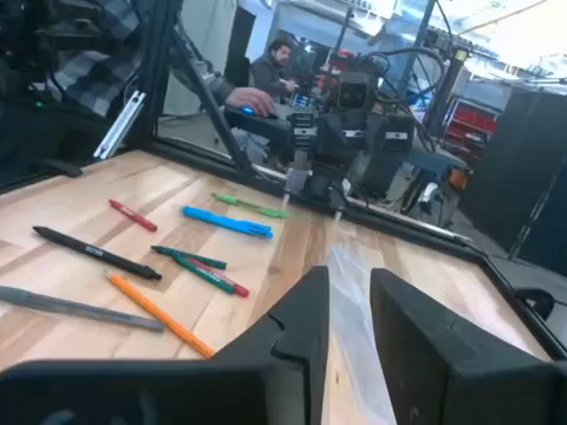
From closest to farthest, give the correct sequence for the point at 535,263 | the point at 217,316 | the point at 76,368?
the point at 76,368 < the point at 217,316 < the point at 535,263

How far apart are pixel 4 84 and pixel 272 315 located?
35.33 inches

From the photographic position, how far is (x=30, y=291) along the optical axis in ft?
1.12

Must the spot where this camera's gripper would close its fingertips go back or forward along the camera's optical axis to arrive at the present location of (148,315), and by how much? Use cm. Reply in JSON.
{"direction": "forward", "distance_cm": 24.5}

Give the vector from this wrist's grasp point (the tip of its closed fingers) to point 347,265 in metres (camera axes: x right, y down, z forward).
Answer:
(0.077, 0.059, 0.457)

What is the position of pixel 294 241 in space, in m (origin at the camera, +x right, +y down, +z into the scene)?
(0.019, 0.045, 0.594)

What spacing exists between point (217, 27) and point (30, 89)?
3.46 meters

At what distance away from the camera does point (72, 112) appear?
2.602ft

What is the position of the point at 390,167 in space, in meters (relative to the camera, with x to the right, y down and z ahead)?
(0.171, -0.072, 0.601)

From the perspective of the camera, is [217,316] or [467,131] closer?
[217,316]

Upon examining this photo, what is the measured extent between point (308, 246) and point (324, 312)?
514 mm

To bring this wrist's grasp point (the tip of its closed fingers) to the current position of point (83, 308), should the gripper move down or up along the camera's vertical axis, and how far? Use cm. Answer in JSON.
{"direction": "down", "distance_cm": 6.2}

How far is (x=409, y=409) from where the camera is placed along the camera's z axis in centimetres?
7.5

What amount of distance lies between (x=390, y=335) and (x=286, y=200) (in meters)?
0.66

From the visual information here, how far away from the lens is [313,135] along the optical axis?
1.891ft

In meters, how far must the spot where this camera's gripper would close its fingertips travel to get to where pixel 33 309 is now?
0.31

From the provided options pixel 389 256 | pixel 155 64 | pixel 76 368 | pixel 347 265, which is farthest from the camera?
pixel 155 64

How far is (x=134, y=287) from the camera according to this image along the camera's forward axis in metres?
0.38

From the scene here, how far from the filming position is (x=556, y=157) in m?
3.15

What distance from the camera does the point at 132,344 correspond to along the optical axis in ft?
1.04

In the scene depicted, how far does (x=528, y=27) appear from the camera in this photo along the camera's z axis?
11.988ft

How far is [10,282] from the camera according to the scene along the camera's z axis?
1.123 feet

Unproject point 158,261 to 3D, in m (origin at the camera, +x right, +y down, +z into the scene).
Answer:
(-0.137, 0.054, 0.436)

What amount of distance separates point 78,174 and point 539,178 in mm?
3780

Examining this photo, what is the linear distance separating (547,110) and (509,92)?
602 millimetres

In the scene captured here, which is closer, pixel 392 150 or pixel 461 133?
pixel 392 150

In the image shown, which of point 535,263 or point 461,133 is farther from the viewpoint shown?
point 461,133
